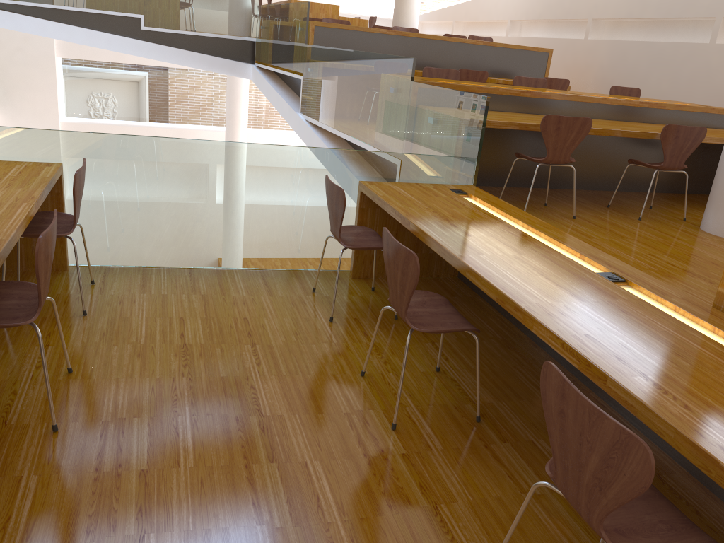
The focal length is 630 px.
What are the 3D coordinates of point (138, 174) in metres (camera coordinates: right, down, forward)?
(-1.26, -0.55, 3.52)

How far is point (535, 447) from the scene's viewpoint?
2.37 m

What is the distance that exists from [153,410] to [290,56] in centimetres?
622

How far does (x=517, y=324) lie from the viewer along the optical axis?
3419mm

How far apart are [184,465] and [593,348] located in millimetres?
1346

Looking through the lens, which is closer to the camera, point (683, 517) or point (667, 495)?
point (683, 517)

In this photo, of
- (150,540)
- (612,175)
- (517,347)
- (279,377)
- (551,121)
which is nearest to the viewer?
(150,540)

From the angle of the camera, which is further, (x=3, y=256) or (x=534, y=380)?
(x=534, y=380)

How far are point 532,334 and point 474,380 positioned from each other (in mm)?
628

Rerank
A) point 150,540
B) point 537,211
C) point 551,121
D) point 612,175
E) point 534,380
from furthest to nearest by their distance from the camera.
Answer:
point 612,175 → point 537,211 → point 551,121 → point 534,380 → point 150,540

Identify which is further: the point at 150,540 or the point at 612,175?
the point at 612,175

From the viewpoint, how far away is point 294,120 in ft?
24.6

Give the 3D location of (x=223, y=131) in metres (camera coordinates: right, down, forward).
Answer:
(-3.09, -3.12, 14.02)

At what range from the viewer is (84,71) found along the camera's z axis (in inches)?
512

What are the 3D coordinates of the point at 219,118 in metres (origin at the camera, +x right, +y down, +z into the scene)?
(-3.21, -3.44, 14.11)

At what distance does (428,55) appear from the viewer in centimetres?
760

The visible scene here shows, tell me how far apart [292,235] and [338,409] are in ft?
5.22

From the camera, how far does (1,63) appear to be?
482 inches

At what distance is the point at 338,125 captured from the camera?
623 cm

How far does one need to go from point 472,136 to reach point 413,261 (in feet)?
6.60

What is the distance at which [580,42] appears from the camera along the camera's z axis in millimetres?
8683

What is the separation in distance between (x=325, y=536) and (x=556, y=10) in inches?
361

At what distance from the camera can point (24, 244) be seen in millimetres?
3423
